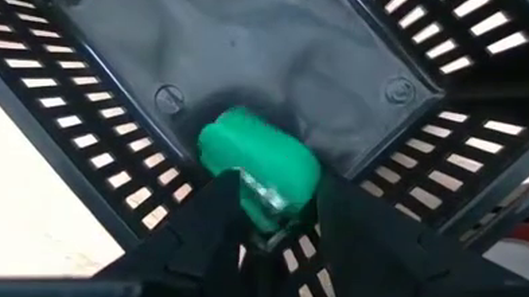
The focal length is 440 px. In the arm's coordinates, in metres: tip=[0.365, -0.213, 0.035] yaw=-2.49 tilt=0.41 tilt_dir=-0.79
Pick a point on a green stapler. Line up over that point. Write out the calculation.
Green stapler: at (259, 157)
Where the gripper would land: (283, 186)
Offset right in the picture ~ -0.008 m
Offset up in the picture ~ 0.008 m
Picture right, in the arm's axes = (cos(yaw), sin(yaw)) = (cos(-2.49), sin(-2.49)) = (-0.795, -0.606)
Picture up, in the arm's axes = (-sin(yaw), cos(yaw)) = (0.606, -0.795)
Move = offset right * picture right + offset up * picture up = -0.008 * (-0.795, -0.606) + 0.008 * (0.606, -0.795) = (0.011, -0.002) m
New position = tip + move = (0.365, -0.213) + (0.011, -0.002) = (0.376, -0.215) m
Length of the move = sqrt(0.011**2 + (-0.002)**2) = 0.011 m
Lined up before moving (within 0.02 m)? 0.011 < 0.02, so yes
